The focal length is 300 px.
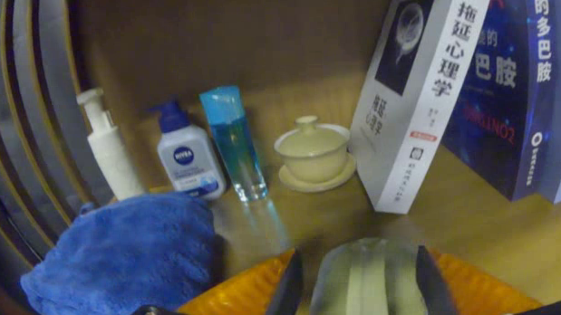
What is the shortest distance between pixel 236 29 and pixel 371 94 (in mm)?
187

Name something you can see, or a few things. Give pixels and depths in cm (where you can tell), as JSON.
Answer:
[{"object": "clear wrapper", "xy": [366, 311]}, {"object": "white book", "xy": [420, 85], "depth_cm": 19.9}, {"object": "blue pump cap", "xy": [173, 119], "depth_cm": 31.4}, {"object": "clear blue tube-shaped bottle", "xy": [235, 141]}, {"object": "bunched blue towel", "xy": [126, 257], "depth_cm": 19.2}, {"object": "wooden tabletop", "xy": [498, 230], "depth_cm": 18.8}]

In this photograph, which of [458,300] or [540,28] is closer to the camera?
[458,300]

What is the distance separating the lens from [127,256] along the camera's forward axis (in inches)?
7.59

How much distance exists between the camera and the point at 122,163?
0.32 meters

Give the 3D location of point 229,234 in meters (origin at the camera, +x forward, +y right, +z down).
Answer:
(0.286, -0.054, 0.087)

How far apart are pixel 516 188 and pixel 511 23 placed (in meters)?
0.17

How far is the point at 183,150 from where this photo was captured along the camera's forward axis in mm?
324

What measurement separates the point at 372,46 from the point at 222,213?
0.29 metres

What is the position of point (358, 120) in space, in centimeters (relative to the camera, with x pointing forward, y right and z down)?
(34.3, 9.2, -5.0)

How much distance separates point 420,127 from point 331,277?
0.475 feet

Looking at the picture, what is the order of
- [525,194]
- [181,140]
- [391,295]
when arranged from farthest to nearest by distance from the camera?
1. [181,140]
2. [525,194]
3. [391,295]

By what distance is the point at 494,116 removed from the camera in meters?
0.21

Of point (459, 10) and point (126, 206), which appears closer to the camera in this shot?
point (459, 10)

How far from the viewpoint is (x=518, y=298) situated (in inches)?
2.71

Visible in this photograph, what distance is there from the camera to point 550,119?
0.16 m

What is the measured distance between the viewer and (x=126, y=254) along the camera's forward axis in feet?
0.64

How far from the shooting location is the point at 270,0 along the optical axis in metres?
0.31
